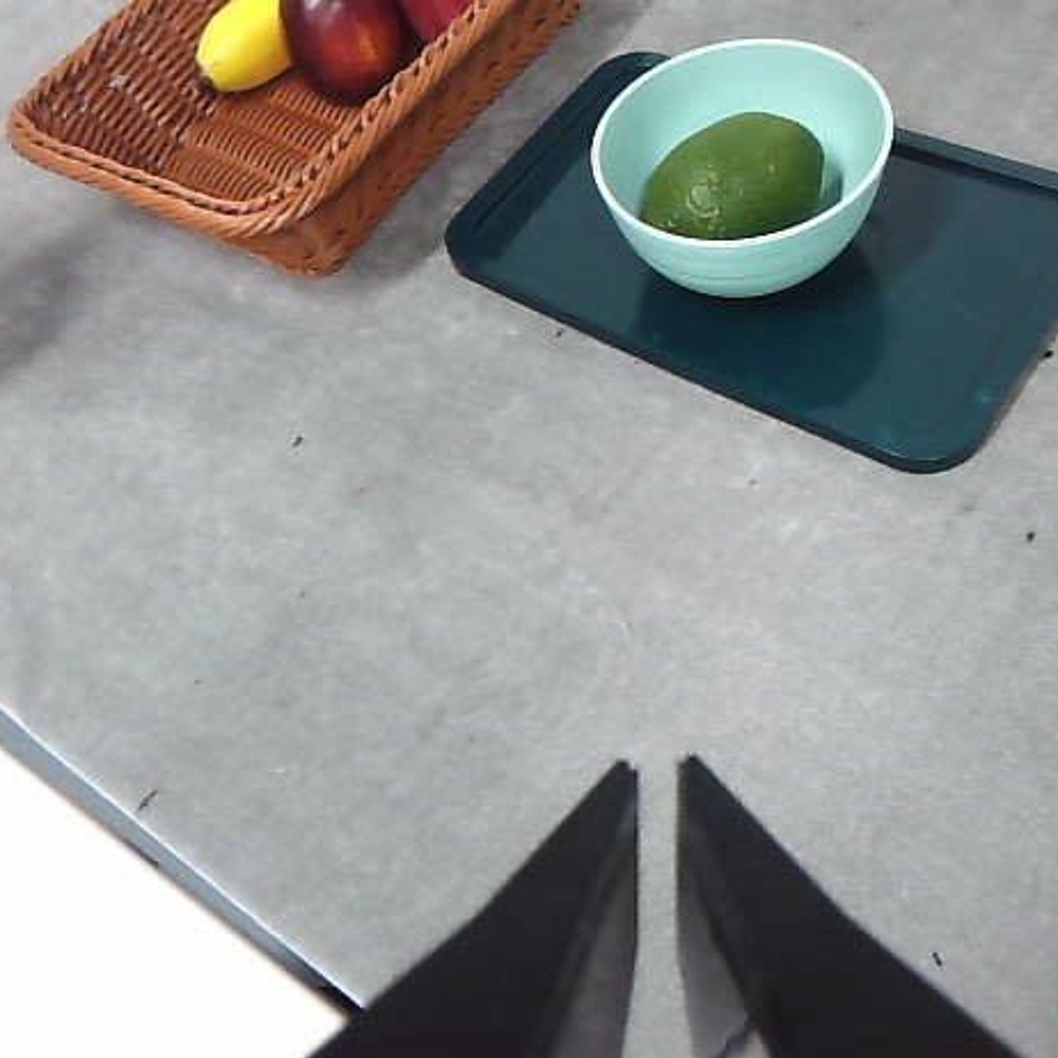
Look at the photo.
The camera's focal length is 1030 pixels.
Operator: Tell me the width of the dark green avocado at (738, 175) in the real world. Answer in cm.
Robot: 7cm.
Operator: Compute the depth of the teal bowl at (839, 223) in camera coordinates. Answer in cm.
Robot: 39cm.
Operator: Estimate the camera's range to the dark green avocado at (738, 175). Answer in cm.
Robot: 41cm.
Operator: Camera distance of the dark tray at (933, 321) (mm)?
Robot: 423mm.
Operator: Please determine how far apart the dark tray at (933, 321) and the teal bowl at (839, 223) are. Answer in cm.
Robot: 6cm.
